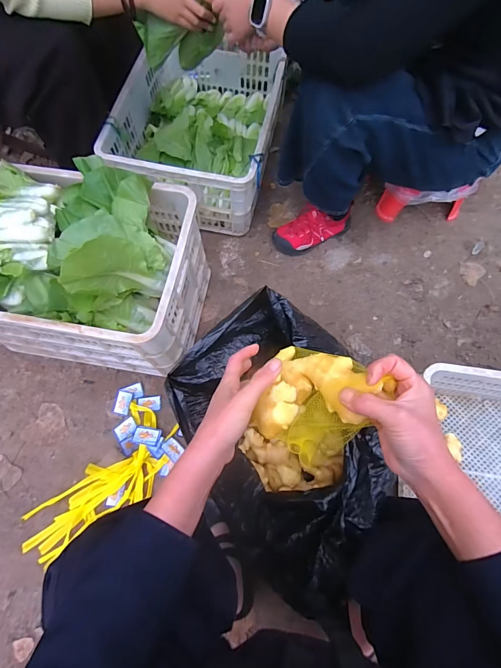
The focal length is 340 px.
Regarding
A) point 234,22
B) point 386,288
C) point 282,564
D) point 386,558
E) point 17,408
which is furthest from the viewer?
point 386,288

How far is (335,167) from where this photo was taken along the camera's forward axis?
0.730 meters

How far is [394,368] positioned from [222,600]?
39.3 centimetres

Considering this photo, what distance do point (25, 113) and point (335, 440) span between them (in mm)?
1026

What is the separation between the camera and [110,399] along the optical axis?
2.852ft

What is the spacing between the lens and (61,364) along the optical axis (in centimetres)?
89.9

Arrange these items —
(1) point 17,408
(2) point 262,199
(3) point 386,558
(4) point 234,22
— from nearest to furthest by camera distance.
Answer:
(3) point 386,558 < (4) point 234,22 < (1) point 17,408 < (2) point 262,199

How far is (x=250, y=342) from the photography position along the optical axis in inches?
25.77

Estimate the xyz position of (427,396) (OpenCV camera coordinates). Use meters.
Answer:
(0.174, 0.062, 0.339)

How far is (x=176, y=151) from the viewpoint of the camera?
3.288ft

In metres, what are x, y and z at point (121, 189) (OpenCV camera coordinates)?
(-0.242, -0.271, 0.646)

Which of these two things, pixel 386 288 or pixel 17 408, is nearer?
pixel 17 408

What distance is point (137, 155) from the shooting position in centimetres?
105.4

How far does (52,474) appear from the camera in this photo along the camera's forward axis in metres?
0.802

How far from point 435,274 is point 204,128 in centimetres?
82.8

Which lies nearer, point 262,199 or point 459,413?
point 459,413

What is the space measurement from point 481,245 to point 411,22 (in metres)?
0.676

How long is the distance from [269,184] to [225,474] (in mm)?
922

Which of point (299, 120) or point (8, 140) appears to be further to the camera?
point (8, 140)

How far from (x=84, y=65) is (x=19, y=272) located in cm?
51.7

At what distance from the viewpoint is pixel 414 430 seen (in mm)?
317

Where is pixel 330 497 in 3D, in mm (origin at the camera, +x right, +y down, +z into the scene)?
(143, 291, 614)

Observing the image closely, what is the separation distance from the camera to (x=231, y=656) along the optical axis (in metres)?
0.357
